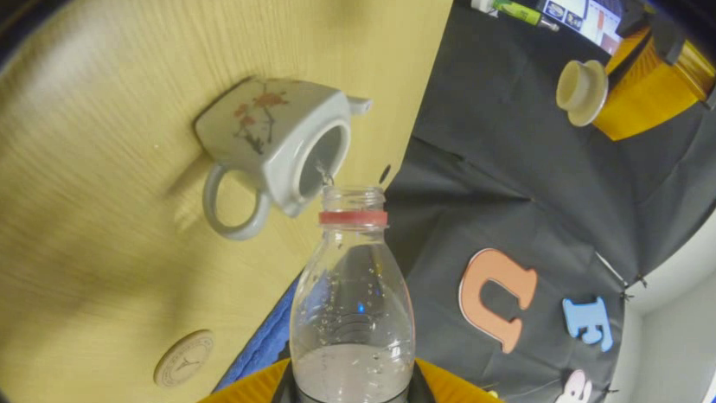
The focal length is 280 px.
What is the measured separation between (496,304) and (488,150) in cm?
64.6

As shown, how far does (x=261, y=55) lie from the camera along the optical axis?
16.6cm

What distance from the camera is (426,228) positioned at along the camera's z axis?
33.30 inches

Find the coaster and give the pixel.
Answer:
[183, 358]

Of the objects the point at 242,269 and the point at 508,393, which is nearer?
the point at 242,269

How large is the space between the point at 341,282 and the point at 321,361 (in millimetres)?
40

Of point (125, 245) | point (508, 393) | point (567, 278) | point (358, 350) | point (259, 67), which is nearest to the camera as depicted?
point (358, 350)

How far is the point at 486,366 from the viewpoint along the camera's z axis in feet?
1.975

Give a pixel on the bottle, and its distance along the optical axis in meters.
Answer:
(352, 330), 0.099 meters

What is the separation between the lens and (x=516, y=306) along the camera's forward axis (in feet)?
2.440

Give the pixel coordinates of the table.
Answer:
(104,210)

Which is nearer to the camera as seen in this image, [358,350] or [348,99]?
[358,350]

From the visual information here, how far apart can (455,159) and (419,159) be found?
157mm

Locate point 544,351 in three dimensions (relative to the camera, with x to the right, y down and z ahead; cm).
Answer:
(65.8, 55.4, 65.6)

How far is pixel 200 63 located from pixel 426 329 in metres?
0.759

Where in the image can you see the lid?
(582, 90)

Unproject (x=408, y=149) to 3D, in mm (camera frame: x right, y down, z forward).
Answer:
(202, -244, 1090)

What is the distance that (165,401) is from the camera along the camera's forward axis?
227mm

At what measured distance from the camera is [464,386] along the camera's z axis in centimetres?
9.0

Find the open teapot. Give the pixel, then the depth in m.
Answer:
[273, 150], 0.123 m

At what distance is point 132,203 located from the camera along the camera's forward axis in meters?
0.126

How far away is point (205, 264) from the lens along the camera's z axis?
225 mm
